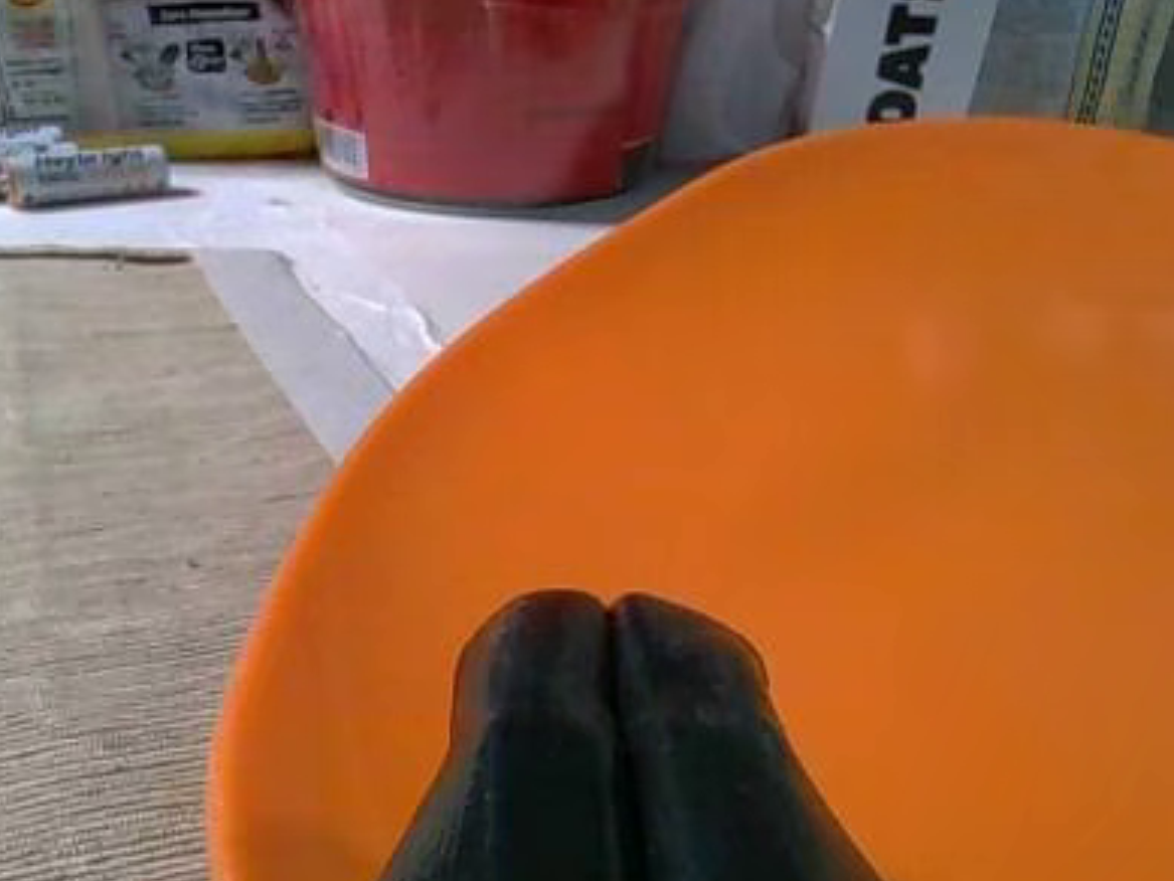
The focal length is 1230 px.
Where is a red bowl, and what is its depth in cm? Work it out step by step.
Pixel: (493, 13)
Endpoints: (304, 31), (678, 44)
Apparent span = √((678 - 304)² + (44 - 31)²) = 374 px
Real span ≈ 10.8 cm
Distance = focal length × real span / apparent span = 1230 × 10.8 / 374 = 35.5 cm
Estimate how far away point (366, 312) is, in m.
0.286
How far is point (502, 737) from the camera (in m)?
0.075
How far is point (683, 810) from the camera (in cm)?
6.9
